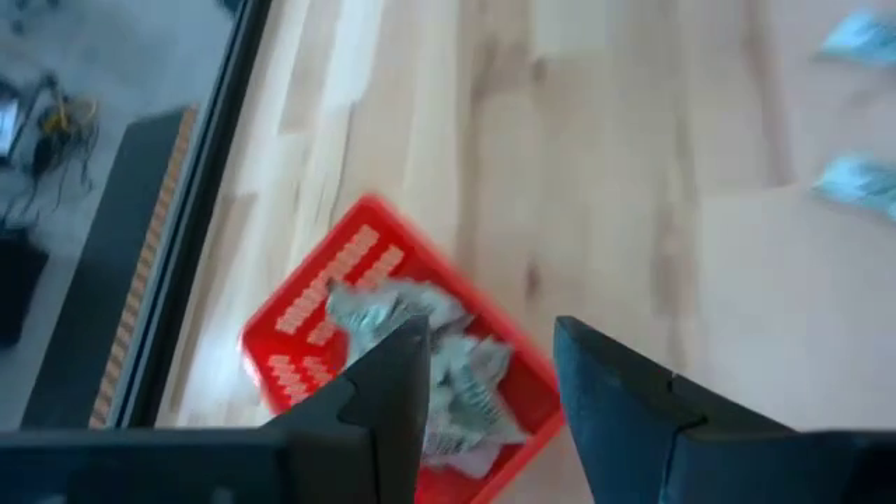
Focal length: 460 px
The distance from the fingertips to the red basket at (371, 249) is six inches.
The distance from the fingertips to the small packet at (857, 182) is eight inches.
